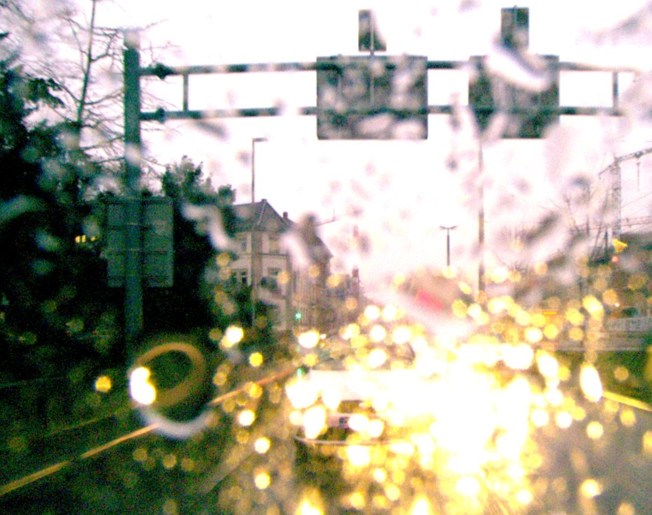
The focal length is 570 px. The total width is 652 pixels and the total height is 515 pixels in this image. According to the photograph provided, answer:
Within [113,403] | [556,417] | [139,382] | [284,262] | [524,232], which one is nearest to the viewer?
[556,417]

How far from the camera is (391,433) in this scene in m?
6.15

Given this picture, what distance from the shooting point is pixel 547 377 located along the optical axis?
14865 millimetres

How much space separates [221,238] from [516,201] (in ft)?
46.7

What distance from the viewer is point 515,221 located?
2644 centimetres

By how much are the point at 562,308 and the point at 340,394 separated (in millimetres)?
48333

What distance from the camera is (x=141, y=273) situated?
12.4m

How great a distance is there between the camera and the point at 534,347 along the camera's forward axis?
1275 inches

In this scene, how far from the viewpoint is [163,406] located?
11737 millimetres

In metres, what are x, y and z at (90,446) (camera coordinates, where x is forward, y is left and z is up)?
(8.89, 3.54, -2.91)

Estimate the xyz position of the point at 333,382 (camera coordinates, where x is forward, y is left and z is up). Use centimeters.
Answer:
(642, -11, -144)

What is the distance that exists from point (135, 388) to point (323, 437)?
18.5ft

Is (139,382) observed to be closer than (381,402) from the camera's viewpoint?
No

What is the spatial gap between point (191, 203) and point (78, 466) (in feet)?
51.0

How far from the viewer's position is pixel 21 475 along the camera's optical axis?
653 centimetres

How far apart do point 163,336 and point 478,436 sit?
1007 cm

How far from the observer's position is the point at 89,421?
904 cm

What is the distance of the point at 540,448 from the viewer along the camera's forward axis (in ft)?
23.1

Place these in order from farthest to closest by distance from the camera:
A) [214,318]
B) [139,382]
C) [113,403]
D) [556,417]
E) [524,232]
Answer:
1. [524,232]
2. [214,318]
3. [139,382]
4. [113,403]
5. [556,417]

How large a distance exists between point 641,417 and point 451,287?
176 feet

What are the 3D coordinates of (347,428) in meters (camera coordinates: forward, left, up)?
(6.21, -0.26, -1.91)

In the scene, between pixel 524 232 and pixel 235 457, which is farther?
pixel 524 232

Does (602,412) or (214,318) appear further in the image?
(214,318)
